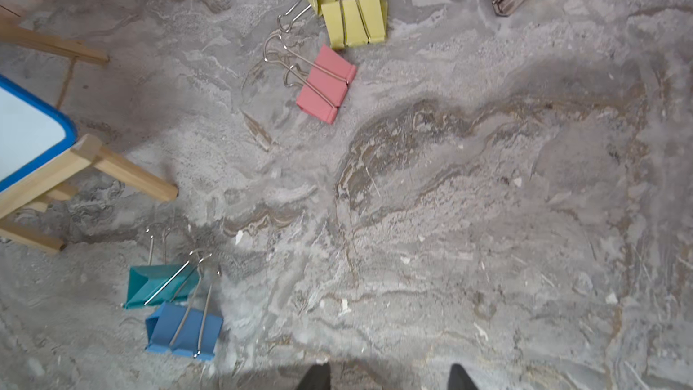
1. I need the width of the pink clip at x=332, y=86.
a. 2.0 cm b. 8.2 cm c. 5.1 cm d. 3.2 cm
d.
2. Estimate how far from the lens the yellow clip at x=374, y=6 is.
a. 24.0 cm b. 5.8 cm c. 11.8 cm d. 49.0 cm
a.
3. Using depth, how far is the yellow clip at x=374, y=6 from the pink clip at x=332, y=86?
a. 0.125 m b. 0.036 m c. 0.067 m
c.
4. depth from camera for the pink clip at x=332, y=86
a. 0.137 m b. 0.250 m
b.
